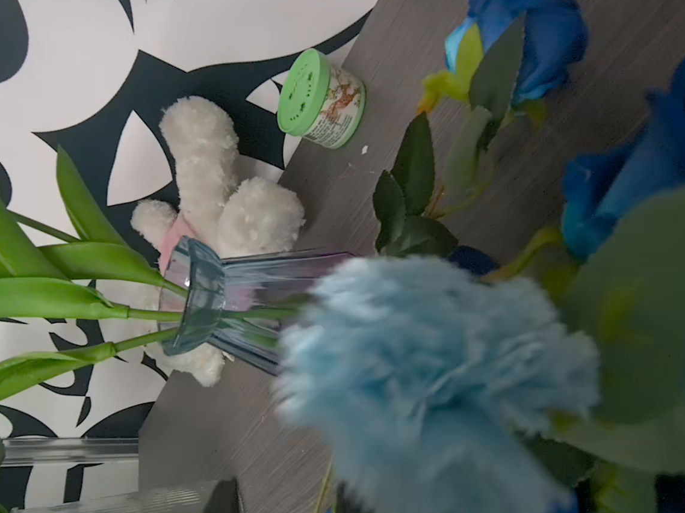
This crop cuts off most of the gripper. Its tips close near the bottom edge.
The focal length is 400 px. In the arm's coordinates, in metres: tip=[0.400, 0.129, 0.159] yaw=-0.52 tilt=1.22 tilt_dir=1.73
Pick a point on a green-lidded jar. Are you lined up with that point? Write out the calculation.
Green-lidded jar: at (324, 92)
Where the gripper would land, going straight down: (616, 474)
Gap right in the picture ≈ -0.129 m
Gap up in the picture ≈ 0.259 m
Picture right, in the arm's axes = (cos(yaw), sin(yaw)) = (cos(-0.52), sin(-0.52)) = (0.868, -0.497)
Picture up, in the arm's axes = (-sin(yaw), cos(yaw)) = (0.497, 0.868)
Move = gap right · picture right + gap up · picture up = -0.129 · (0.868, -0.497) + 0.259 · (0.497, 0.868) = (0.017, 0.289) m
New position = tip + move = (0.400, 0.129) + (0.017, 0.289) = (0.417, 0.418) m
Distance to move = √(0.017² + 0.289²) = 0.289 m
Lined up (within 0.02 m)? 0.289 ≥ 0.02, so no
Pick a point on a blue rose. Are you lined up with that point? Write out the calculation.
Blue rose: at (557, 30)
Where the gripper would land, going straight down: (616, 474)
Gap right in the picture ≈ 0.035 m (measured in the arm's xy plane; from this camera angle, the point appears left of the landing spot)
Gap up in the picture ≈ 0.166 m
Picture right, in the arm's axes = (cos(yaw), sin(yaw)) = (cos(-0.52), sin(-0.52)) = (0.868, -0.497)
Picture up, in the arm's axes = (-sin(yaw), cos(yaw)) = (0.497, 0.868)
Move = gap right · picture right + gap up · picture up = 0.035 · (0.868, -0.497) + 0.166 · (0.497, 0.868) = (0.113, 0.127) m
New position = tip + move = (0.400, 0.129) + (0.113, 0.127) = (0.513, 0.256) m
Distance to move = √(0.113² + 0.127²) = 0.170 m
Lined up (within 0.02 m)? 0.170 ≥ 0.02, so no
